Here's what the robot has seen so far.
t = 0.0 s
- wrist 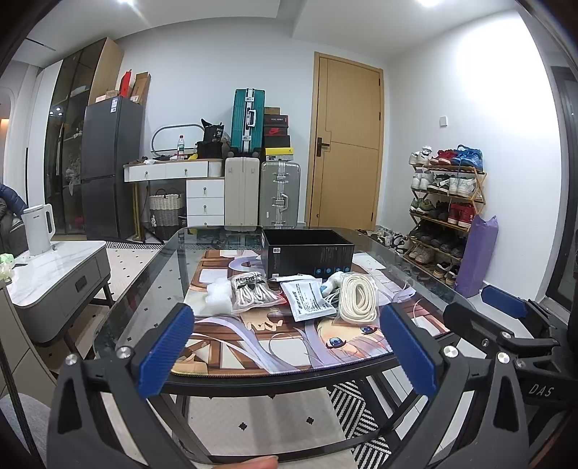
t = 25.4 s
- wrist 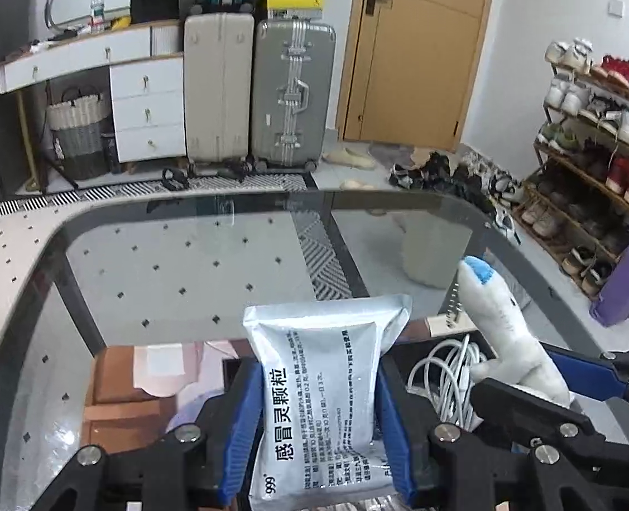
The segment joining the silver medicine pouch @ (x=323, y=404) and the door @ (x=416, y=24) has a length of 2.238 metres.
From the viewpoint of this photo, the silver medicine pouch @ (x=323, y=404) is 0.111 metres away.
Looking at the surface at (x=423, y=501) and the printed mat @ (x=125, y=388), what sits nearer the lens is the surface at (x=423, y=501).
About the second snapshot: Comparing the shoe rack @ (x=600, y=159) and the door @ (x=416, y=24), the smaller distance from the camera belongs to the shoe rack.
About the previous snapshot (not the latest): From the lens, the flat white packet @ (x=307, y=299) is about 0.326 metres away.
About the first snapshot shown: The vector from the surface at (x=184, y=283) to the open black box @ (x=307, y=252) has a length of 0.243 metres.
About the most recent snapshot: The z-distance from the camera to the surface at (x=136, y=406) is 0.214 metres.
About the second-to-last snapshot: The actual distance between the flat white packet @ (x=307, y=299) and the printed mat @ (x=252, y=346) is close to 0.114 metres.
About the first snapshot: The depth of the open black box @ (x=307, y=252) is 0.416 metres.
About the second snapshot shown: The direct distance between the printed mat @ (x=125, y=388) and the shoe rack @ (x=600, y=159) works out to 1.668 metres.
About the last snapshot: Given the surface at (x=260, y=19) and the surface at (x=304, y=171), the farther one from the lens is the surface at (x=304, y=171).
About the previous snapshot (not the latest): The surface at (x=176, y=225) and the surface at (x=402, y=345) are 2.105 metres apart.
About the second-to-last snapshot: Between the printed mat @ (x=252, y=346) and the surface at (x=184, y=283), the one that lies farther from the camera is the surface at (x=184, y=283).
